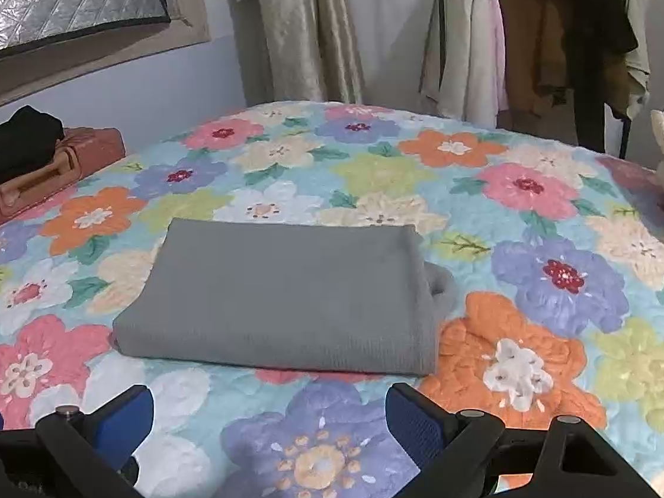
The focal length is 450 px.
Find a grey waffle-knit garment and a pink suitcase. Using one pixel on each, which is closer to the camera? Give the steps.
Grey waffle-knit garment: pixel (285, 295), depth ≈ 38.0 cm
Pink suitcase: pixel (36, 183), depth ≈ 70.6 cm
Depths: 38.0 < 70.6
Closer: grey waffle-knit garment
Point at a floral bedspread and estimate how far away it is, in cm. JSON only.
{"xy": [539, 236], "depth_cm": 42.3}
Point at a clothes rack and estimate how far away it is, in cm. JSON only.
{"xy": [539, 11], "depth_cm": 76.7}
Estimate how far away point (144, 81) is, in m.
1.135
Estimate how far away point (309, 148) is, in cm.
69.9
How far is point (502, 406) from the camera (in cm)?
27.7
